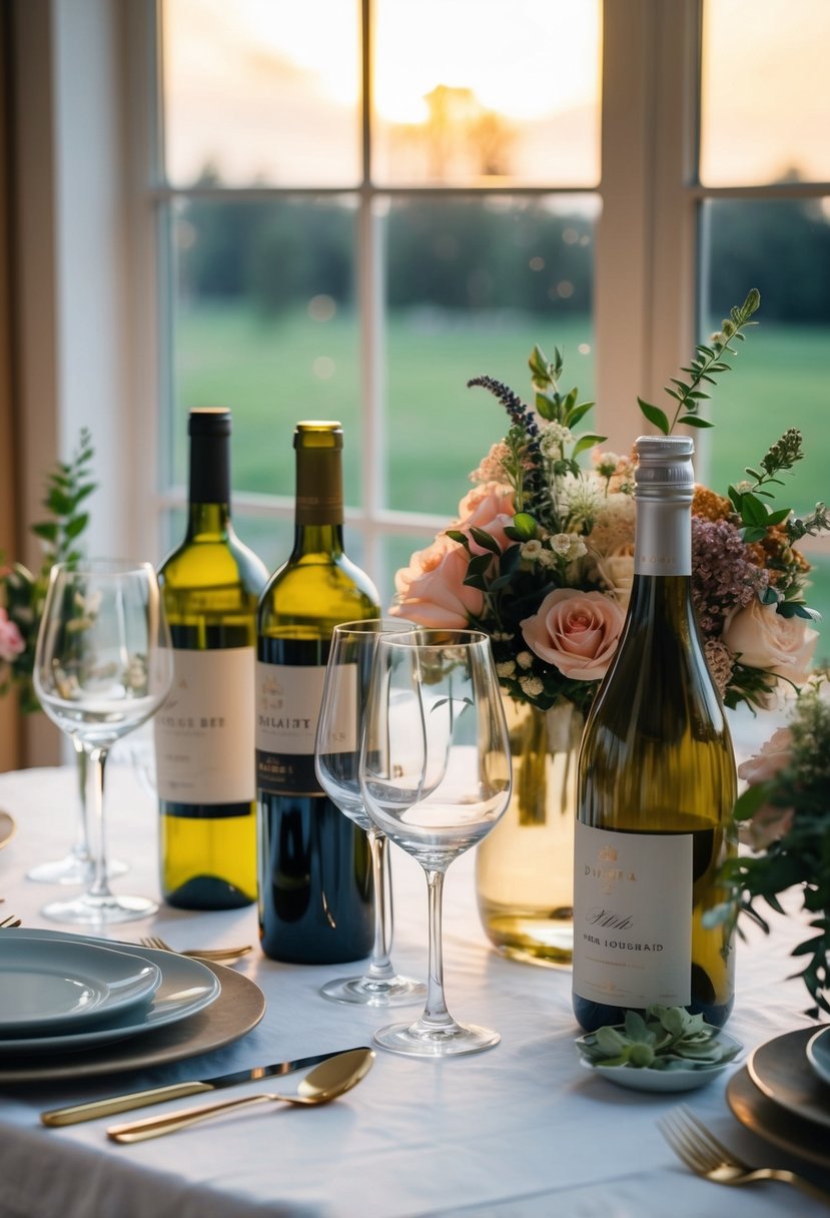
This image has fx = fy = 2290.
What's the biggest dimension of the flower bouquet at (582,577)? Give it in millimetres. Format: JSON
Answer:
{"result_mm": 372}
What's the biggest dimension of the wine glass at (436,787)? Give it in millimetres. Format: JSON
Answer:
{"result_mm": 212}
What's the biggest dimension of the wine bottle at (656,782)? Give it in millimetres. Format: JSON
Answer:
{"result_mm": 294}
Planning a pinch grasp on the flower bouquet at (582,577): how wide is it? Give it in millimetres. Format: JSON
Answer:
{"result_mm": 212}
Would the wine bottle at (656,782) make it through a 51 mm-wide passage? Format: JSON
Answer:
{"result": false}
